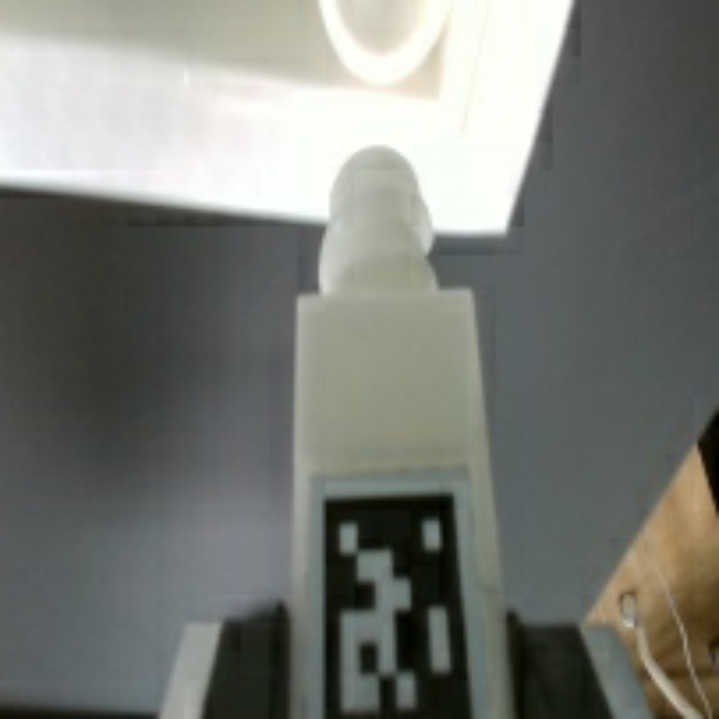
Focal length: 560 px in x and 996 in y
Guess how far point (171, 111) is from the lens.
148 mm.
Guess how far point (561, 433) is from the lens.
281 mm.
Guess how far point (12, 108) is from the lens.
144 mm.
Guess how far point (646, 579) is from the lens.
2077 mm.
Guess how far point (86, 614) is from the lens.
333 mm.
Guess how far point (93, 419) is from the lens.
251 mm.
